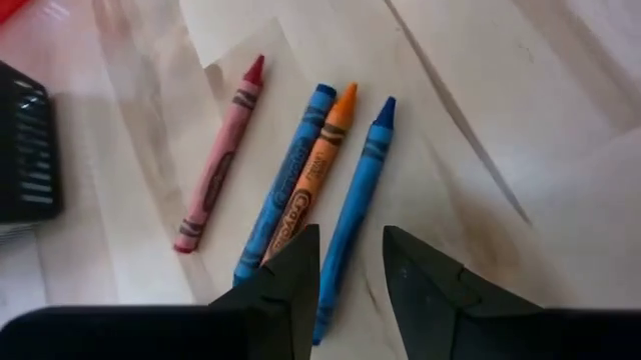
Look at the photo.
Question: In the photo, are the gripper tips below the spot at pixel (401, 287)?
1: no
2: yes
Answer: 1

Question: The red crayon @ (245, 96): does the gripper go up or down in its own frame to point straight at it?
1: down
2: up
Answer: 2

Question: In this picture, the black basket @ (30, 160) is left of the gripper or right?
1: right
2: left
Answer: 2

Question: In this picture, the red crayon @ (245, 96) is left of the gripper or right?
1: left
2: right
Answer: 1

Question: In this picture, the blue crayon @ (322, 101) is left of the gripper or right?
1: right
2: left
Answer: 2

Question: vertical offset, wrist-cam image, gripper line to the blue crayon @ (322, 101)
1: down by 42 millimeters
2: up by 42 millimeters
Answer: 2

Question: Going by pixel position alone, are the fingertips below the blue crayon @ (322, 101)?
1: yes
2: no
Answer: 1

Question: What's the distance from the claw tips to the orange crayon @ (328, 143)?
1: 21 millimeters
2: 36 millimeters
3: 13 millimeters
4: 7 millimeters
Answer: 2

